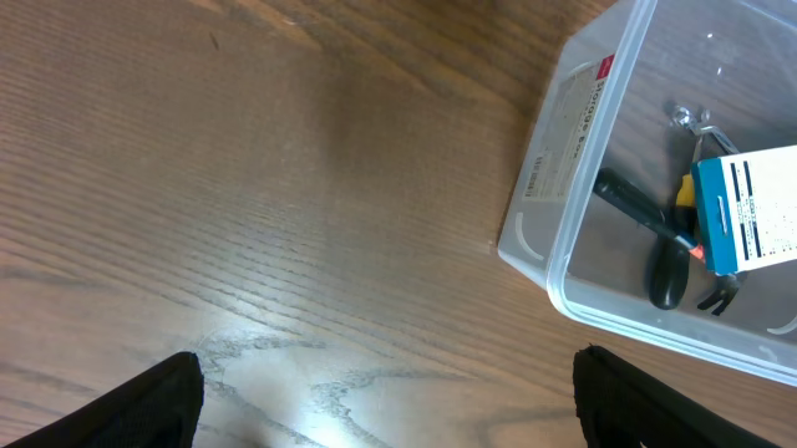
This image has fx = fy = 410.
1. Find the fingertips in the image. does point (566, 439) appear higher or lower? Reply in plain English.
In the image, point (566, 439) appears lower than the fingertips.
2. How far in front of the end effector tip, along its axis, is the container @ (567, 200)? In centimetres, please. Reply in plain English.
Close to 10.5cm.
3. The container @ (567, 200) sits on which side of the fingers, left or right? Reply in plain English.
Right, I think.
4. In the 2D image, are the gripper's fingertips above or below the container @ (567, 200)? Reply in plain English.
In the 2D image, the gripper's fingertips are below the container @ (567, 200).
